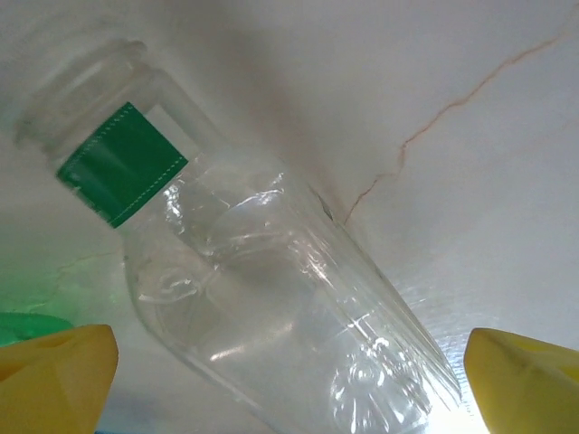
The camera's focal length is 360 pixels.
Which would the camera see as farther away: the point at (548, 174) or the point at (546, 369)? point at (548, 174)
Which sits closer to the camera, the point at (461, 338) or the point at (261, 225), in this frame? point at (261, 225)
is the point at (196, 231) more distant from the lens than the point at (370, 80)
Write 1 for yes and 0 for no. 1
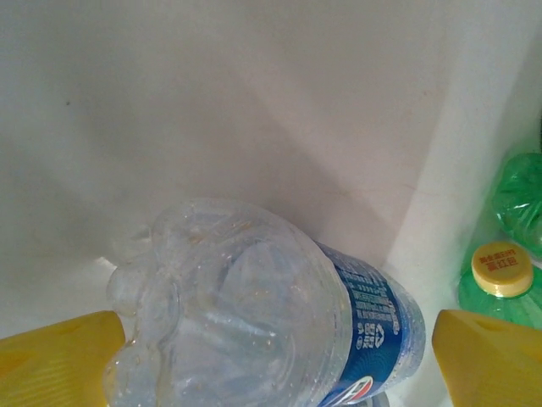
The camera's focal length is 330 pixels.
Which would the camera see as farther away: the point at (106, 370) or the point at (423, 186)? point at (423, 186)
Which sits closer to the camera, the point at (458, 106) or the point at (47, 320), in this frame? point at (47, 320)
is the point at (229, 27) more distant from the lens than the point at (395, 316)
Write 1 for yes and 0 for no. 0
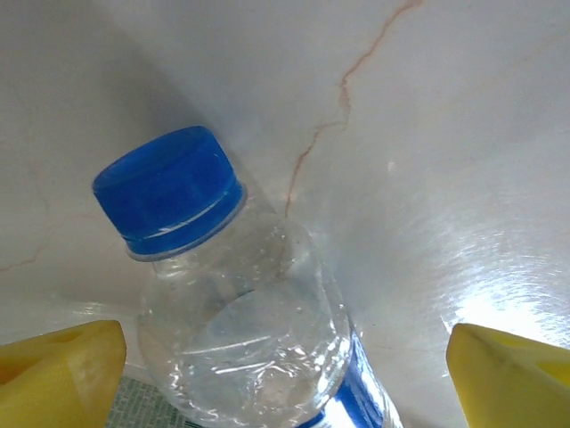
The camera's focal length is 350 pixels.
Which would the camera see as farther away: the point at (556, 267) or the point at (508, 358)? point at (556, 267)
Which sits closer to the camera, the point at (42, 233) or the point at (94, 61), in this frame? point at (94, 61)
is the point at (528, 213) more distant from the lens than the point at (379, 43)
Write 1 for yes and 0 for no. 1
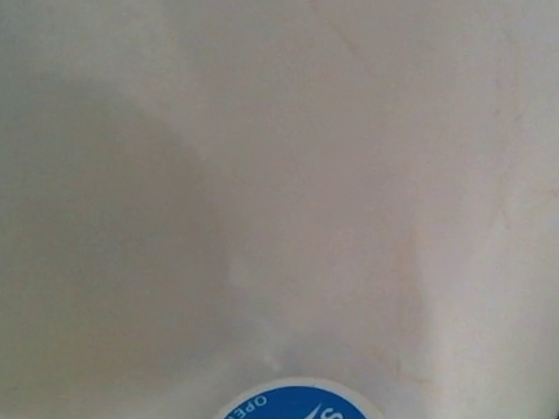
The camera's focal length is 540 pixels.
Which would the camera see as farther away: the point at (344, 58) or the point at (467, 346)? point at (467, 346)
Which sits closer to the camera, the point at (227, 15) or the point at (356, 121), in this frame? point at (227, 15)
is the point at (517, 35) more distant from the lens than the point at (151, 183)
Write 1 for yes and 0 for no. 1
